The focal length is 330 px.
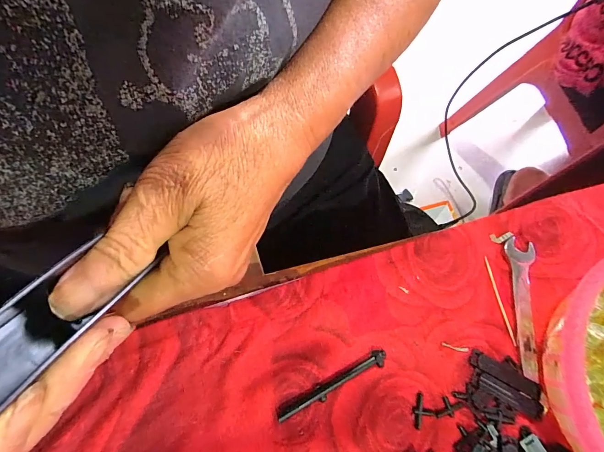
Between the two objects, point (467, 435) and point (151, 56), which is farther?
point (467, 435)

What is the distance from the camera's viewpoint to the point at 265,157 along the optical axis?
149 millimetres

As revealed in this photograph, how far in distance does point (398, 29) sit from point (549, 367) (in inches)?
9.08

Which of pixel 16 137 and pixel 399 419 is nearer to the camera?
pixel 16 137

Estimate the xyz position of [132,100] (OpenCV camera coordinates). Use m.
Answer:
(-0.066, -0.049, 0.128)

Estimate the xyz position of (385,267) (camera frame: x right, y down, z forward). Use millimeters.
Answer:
(61, 31, 240)

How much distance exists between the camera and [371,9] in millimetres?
180

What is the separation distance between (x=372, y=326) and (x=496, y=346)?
8.8 cm

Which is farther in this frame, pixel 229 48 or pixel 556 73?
pixel 556 73

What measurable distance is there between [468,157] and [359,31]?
820 mm

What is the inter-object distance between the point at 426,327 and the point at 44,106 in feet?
0.79

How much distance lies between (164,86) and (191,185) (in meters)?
0.04

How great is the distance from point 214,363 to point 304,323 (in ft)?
0.21

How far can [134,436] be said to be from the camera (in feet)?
0.65

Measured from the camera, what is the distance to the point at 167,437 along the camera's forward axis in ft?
0.65

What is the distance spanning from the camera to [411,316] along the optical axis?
0.23 metres

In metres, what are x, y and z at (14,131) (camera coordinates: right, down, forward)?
(-0.107, -0.035, 0.122)

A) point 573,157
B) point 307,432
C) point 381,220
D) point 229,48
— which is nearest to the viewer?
point 229,48

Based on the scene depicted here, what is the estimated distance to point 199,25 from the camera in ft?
0.40

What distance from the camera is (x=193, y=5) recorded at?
115 millimetres

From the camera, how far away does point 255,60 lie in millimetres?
152

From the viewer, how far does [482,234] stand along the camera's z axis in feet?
0.82

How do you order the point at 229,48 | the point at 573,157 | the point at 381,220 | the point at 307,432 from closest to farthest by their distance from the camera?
the point at 229,48 → the point at 307,432 → the point at 381,220 → the point at 573,157
